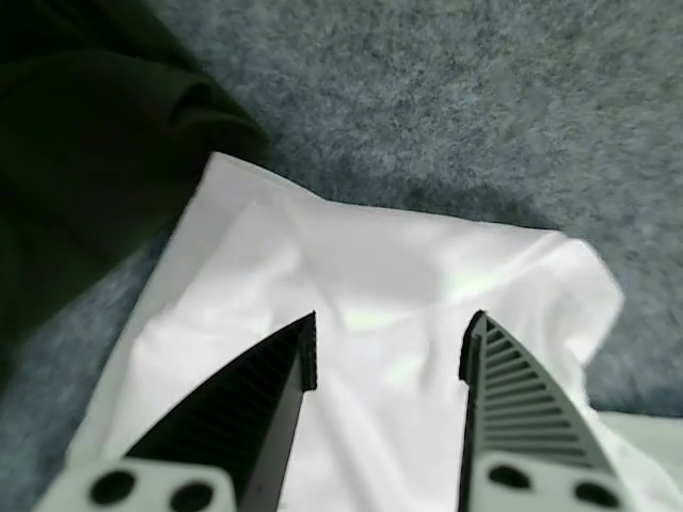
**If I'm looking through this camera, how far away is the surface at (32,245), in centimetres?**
15.4 cm, roughly.

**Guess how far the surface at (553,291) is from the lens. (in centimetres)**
15.7 cm or so.

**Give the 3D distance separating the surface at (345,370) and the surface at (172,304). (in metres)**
That's roughly 0.062 m.

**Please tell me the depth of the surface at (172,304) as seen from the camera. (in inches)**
Roughly 6.2 in from the viewpoint.

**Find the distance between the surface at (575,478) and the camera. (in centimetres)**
The camera is 7.2 cm from the surface at (575,478).

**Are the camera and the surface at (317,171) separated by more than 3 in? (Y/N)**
Y

